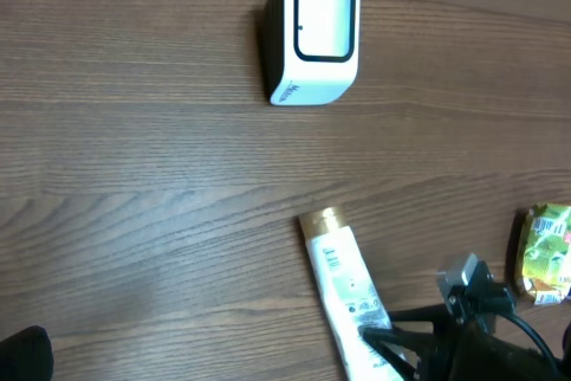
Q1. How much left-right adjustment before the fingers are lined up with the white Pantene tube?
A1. 11.0 cm right

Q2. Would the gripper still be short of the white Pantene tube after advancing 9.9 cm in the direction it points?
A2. yes

